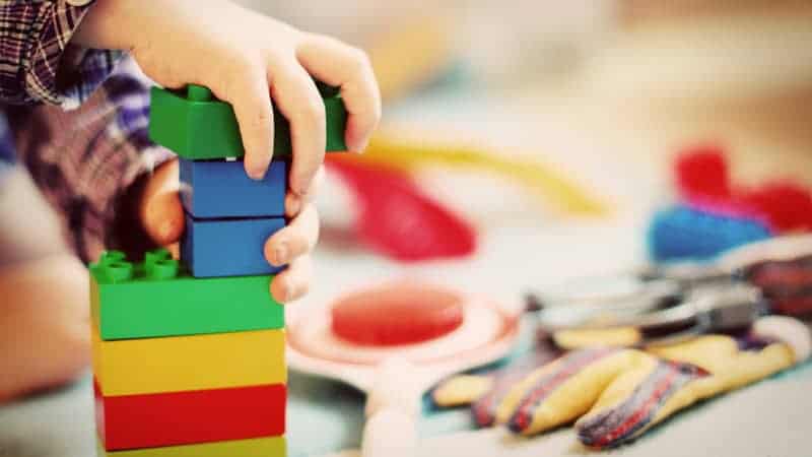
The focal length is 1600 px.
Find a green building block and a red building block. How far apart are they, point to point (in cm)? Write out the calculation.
Green building block: pixel (220, 128), depth ~ 51.1 cm
Red building block: pixel (189, 416), depth ~ 52.8 cm
Difference in the image plane ~ 9.5 cm
Depth difference = 52.8 - 51.1 = 1.7 cm
Total distance = sqrt(difference in the image plane**2 + depth difference**2) = sqrt(9.5**2 + 1.7**2) = 9.7 cm
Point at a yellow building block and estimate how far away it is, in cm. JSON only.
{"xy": [190, 362], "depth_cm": 52.5}
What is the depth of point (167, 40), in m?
0.53
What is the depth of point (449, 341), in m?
0.64
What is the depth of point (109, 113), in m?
0.67
